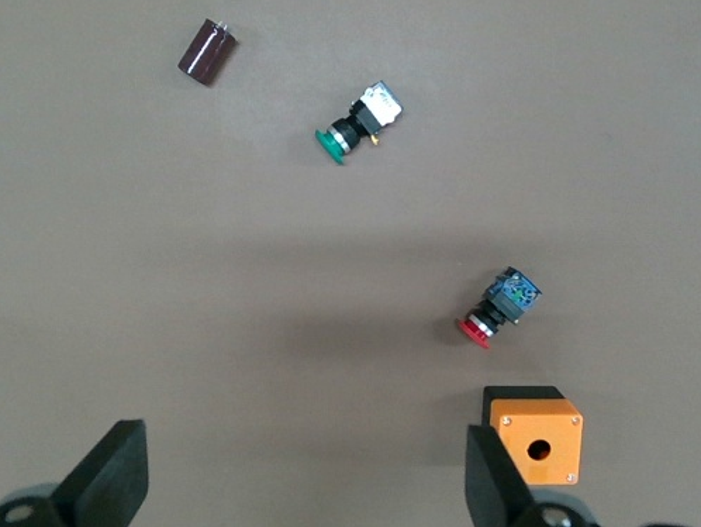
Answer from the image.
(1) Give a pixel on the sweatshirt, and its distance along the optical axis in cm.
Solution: I can't find the sweatshirt in this picture.
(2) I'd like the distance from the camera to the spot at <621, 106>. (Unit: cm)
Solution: About 50.7cm.
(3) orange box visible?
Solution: yes
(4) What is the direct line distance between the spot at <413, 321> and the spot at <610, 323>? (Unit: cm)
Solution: ~19.9cm
